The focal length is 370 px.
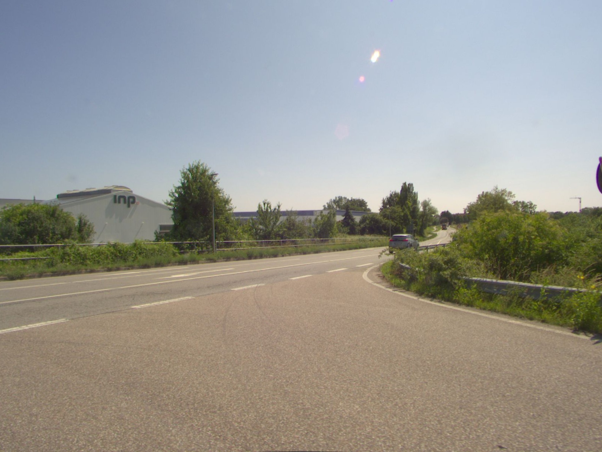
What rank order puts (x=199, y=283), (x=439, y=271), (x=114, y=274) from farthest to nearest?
(x=114, y=274), (x=199, y=283), (x=439, y=271)

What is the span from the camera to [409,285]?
10522mm

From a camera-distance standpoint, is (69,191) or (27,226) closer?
(27,226)

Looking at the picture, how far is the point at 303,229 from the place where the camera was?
41.6 m

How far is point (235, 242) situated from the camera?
31205 millimetres

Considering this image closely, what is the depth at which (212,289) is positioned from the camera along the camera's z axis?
1062 centimetres

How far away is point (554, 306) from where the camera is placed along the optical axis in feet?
21.6

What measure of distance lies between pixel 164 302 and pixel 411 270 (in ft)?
23.4

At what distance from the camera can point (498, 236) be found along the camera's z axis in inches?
526

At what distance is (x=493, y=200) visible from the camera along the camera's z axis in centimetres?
5575

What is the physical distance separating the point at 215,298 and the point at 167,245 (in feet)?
55.1

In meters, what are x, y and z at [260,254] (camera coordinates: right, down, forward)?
(-3.06, 2.09, 28.14)

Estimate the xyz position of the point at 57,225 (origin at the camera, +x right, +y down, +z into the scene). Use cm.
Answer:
(-1853, -2, 2807)

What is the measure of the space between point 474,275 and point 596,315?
3071 mm

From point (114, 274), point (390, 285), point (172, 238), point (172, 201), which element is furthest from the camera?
point (172, 201)

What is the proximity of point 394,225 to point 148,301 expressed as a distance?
234 feet

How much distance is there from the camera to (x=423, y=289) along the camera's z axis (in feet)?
30.5

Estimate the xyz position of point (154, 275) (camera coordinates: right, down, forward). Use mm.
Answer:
(-5902, 1921, 14795)

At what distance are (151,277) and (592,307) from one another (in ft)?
42.7

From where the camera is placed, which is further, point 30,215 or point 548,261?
point 30,215

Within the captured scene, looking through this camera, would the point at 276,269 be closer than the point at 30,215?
Yes

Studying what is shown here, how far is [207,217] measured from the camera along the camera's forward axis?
2953 centimetres

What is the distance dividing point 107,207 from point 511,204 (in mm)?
60269
